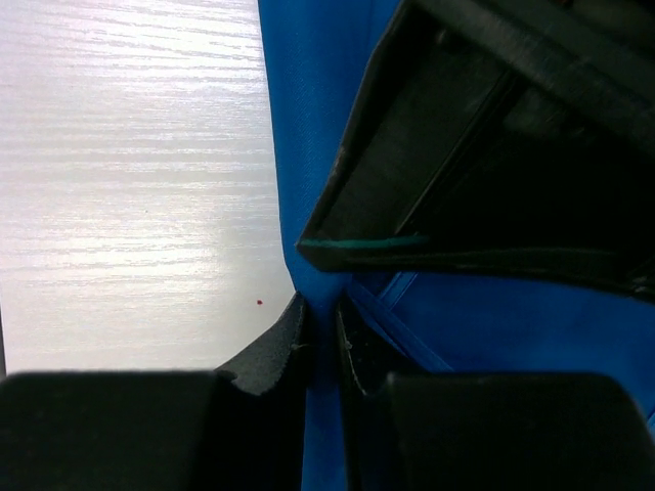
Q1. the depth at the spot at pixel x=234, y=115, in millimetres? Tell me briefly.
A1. The spot at pixel x=234, y=115 lies at roughly 141 mm from the camera.

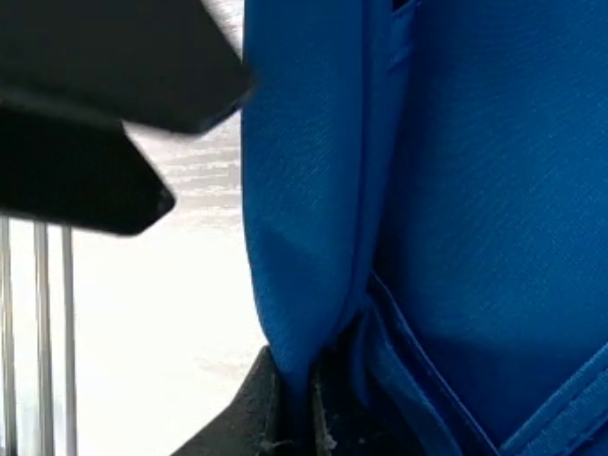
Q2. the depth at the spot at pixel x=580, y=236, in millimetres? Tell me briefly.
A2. The spot at pixel x=580, y=236 lies at roughly 116 mm from the camera.

